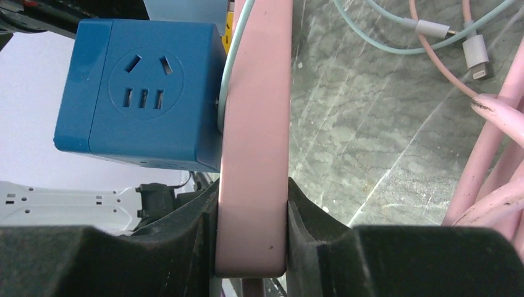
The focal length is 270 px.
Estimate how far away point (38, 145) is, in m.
0.640
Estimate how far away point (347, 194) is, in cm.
22.0
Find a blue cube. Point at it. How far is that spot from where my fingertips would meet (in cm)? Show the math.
Where the fingertips would meet: pixel (256, 181), depth ≈ 14.9 cm
Blue cube: pixel (137, 116), depth ≈ 10.2 cm
Forward = object depth - fingertip depth = 10.2 - 14.9 = -4.7 cm
Right of the fingertips ≈ -4.4 cm
Down from the fingertips ≈ -3.1 cm
Distance = √(forward² + right² + down²) = √((-4.7)² + (-4.4)² + (-3.1)²) = 7.1 cm
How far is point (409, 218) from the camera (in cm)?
17.2
